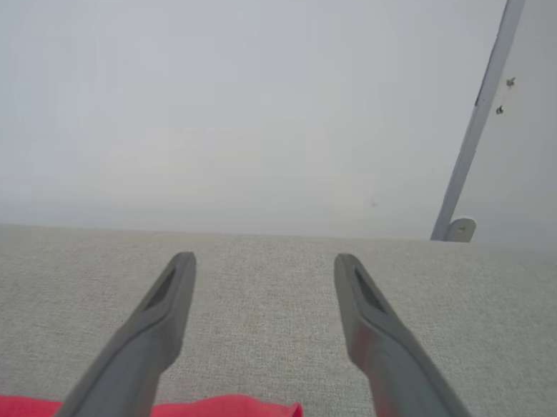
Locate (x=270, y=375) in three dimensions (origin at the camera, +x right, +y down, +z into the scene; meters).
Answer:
(-0.005, 0.109, 0.232)

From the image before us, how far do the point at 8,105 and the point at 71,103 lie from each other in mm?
92

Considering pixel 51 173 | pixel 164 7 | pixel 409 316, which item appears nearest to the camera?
pixel 409 316

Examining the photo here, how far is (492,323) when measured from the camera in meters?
0.283

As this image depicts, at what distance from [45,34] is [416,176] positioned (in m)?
0.502

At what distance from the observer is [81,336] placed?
0.824 ft

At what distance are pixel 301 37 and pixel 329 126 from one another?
0.115m

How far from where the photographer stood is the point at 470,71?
16.86 inches

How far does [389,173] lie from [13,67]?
0.509m

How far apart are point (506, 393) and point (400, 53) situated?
1.152 feet

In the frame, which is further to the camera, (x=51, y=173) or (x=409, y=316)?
(x=51, y=173)

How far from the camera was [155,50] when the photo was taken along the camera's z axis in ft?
1.341

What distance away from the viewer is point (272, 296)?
0.294 meters

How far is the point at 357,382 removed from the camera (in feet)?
0.760

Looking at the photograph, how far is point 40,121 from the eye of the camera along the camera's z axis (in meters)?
0.461

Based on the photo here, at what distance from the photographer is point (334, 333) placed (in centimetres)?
26.4

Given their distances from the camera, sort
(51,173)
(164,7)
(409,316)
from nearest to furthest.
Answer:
1. (409,316)
2. (164,7)
3. (51,173)

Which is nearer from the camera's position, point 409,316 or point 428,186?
point 409,316

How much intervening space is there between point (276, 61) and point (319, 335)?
31.2 centimetres

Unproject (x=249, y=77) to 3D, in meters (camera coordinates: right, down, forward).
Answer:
(-0.036, -0.160, 0.429)

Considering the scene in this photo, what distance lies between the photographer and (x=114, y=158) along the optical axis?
487 mm

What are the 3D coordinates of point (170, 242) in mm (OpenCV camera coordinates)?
(-112, 36, 362)
